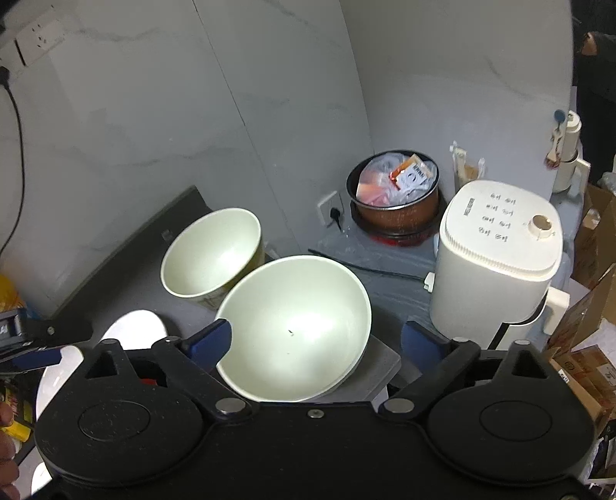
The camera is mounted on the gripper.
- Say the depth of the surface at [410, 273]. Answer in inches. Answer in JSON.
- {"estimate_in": 22.9}
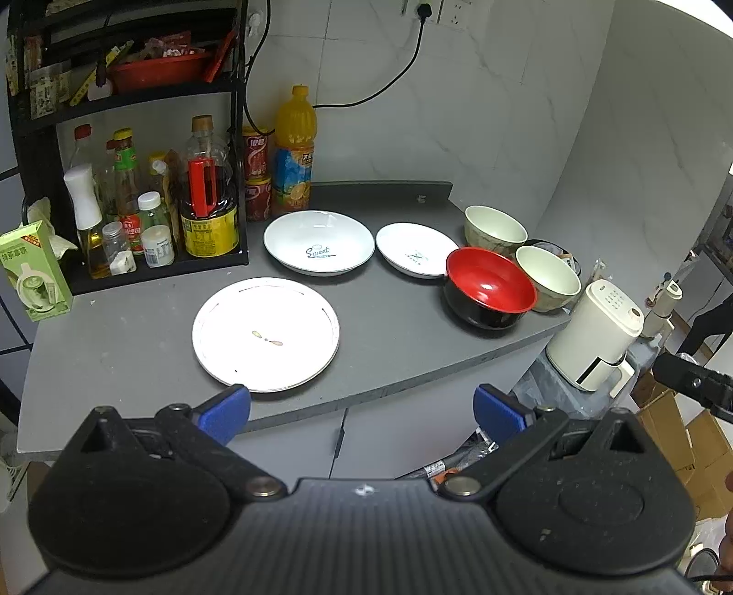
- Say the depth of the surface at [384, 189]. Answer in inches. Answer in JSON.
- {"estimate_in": 31.1}
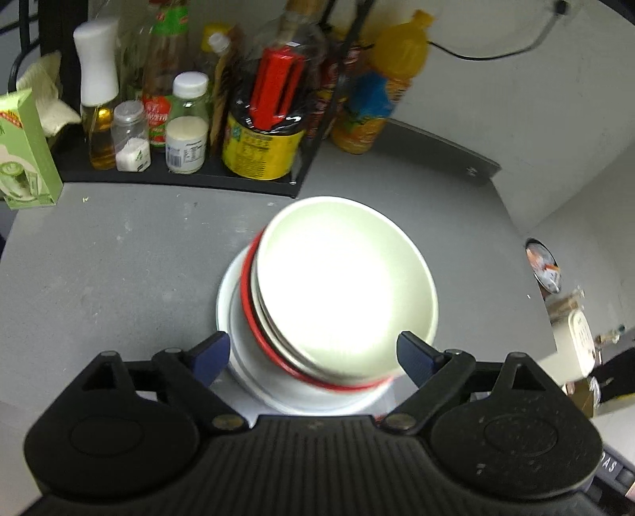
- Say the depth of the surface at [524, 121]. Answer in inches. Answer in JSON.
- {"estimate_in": 19.9}
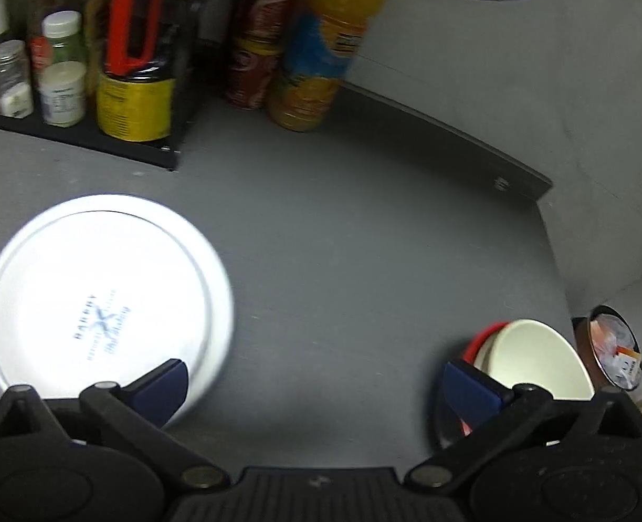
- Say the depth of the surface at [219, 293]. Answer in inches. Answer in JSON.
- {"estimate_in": 11.7}
